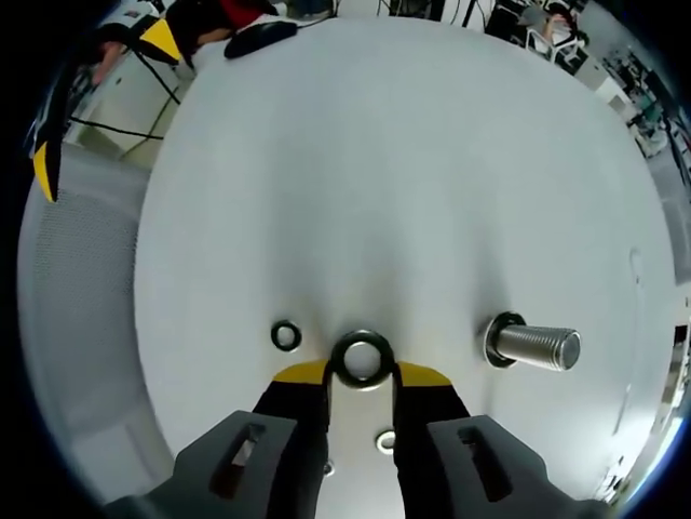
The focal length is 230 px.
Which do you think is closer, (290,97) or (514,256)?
(514,256)

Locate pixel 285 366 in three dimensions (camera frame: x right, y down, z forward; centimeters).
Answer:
(-3.9, 5.8, 11.9)

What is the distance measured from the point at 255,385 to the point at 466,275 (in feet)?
0.474

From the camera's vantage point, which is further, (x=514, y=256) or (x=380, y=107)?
(x=380, y=107)

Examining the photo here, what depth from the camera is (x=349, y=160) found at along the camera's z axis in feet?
0.461

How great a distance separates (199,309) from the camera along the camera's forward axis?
126 mm

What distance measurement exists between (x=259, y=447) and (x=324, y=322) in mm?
80

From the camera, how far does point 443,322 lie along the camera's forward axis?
0.396 feet

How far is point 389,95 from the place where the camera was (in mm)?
152

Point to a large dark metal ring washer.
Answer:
(362, 360)

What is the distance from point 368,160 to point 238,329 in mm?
135

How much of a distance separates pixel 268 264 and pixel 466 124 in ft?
0.605

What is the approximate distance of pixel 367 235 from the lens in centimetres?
13.1

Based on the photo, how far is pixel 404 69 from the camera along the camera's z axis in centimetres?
16.0

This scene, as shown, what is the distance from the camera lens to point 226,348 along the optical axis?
0.122 meters

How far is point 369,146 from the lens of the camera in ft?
0.467

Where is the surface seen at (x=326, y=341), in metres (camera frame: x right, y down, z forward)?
(-0.014, 0.042, 0.121)
